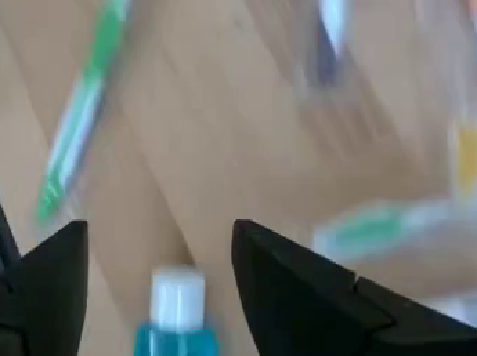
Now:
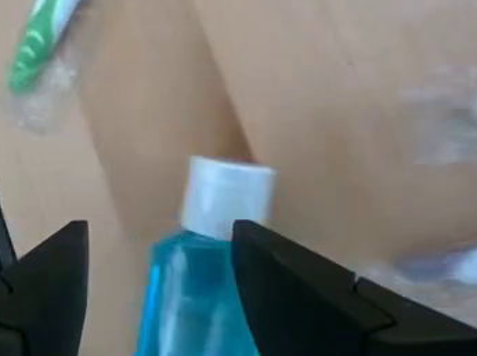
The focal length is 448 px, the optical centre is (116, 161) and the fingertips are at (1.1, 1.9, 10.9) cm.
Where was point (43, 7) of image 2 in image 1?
[55, 167]
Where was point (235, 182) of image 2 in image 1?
[181, 291]
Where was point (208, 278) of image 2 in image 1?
[169, 352]
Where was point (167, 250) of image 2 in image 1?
[147, 331]
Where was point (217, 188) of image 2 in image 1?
[170, 295]
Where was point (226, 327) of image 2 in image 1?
out of view
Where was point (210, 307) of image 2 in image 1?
out of view
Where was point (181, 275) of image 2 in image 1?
[153, 351]
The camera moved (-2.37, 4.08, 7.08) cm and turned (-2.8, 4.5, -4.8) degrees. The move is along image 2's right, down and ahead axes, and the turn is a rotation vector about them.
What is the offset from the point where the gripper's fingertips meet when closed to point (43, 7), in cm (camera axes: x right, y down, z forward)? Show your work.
Match in image 1: (55, 167)
Lens distortion: small
Without the rotation = (55, 167) rotated by (2.8, -4.5, 4.8) degrees = (19, 138)
Parallax in y = 138 − 7 = 131 px
Pixels from centre = 138 − 161 = -23 px
Depth = (focal length × move down − pixels from centre × move ahead) ÷ parallax = (448 × 4.08 − (-23) × 7.08) ÷ 131 = (1827.84 − (-162.84)) ÷ 131 = 1990.68 ÷ 131 = 15.2 cm
Right of the camera = (x − centre x) × depth ÷ focal length = (43 − 116) × 15.2 ÷ 448 = -2.5 cm
Down from the camera = (y − centre y) × depth ÷ focal length = (7 − 161) × 15.2 ÷ 448 = -5.2 cm
Offset = (right, down, depth) − fingertips = (-2.5, -5.2, 15.2) − (1.1, 1.9, 10.9) = (-3.6, -7.1, 4.3) cm
Would closing now pinch that exact spot? no
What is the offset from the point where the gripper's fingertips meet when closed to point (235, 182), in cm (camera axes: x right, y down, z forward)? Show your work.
Match in image 1: (181, 291)
Lens distortion: small
Without the rotation = (181, 291) rotated by (2.8, -4.5, 4.8) degrees = (135, 270)
Parallax in x = 135 − 235 = -100 px
Pixels from centre = 135 − 116 = 19 px
Depth = (focal length × move right − pixels from centre × move ahead) ÷ parallax = (448 × (-2.37) − 19 × 7.08) ÷ (-100) = (-1061.76 − 134.52) ÷ (-100) = -1196.28 ÷ (-100) = 12.0 cm
Right of the camera = (x − centre x) × depth ÷ focal length = (235 − 116) × 12.0 ÷ 448 = 3.2 cm
Down from the camera = (y − centre y) × depth ÷ focal length = (182 − 161) × 12.0 ÷ 448 = 0.6 cm
Offset = (right, down, depth) − fingertips = (3.2, 0.6, 12.0) − (1.1, 1.9, 10.9) = (2.1, -1.3, 1.1) cm
Would closing now pinch that exact spot? maybe
